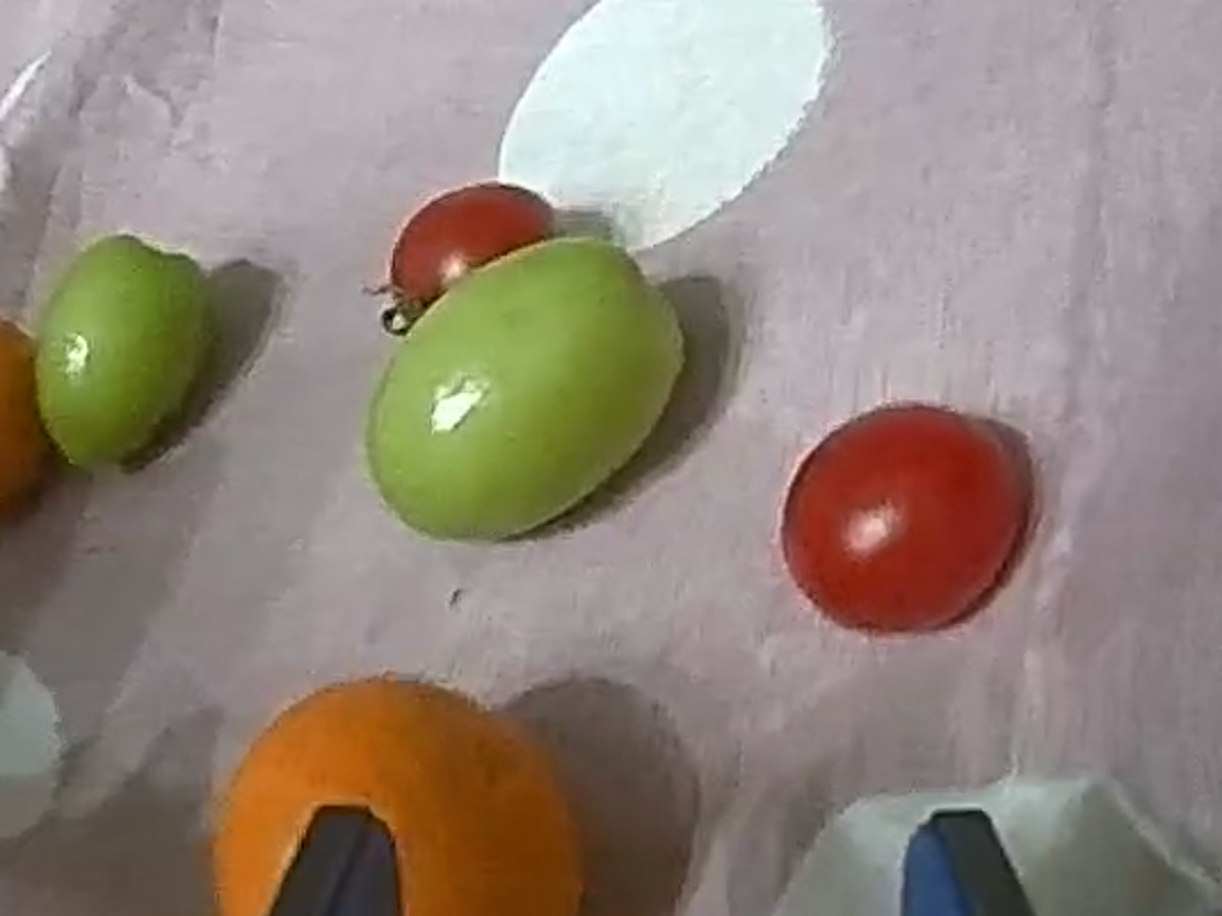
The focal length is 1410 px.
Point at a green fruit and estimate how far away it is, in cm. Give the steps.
Pixel: (533, 378)
Edges: (389, 504), (648, 283)
Span in pixels = √((648 − 389)² + (504 − 283)²) = 340 px
Real span ≈ 5.1 cm
Depth = focal length × real span / span in pixels = 1410 × 5.1 / 340 = 21.1 cm
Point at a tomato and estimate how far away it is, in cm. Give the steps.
Pixel: (912, 501)
Edges: (784, 518), (1028, 518)
Span in pixels = 1028 − 784 = 244 px
Real span ≈ 3.1 cm
Depth = focal length × real span / span in pixels = 1410 × 3.1 / 244 = 17.9 cm
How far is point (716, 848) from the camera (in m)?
0.18
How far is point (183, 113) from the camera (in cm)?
31.3
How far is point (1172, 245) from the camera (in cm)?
17.7
